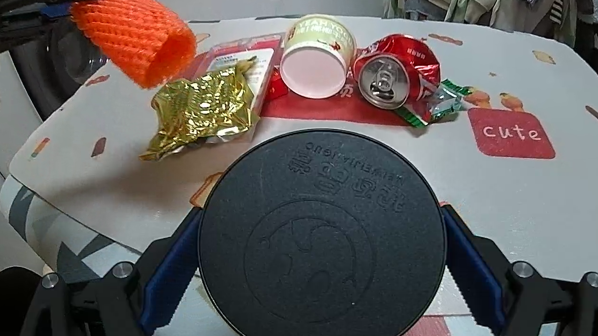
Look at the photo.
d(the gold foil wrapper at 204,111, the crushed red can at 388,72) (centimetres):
17.1
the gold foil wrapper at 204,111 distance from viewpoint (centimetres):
24.4
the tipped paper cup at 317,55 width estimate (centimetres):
7.2
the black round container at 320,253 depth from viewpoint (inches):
3.6
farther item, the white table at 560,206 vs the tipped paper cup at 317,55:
tipped paper cup
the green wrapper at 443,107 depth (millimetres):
276
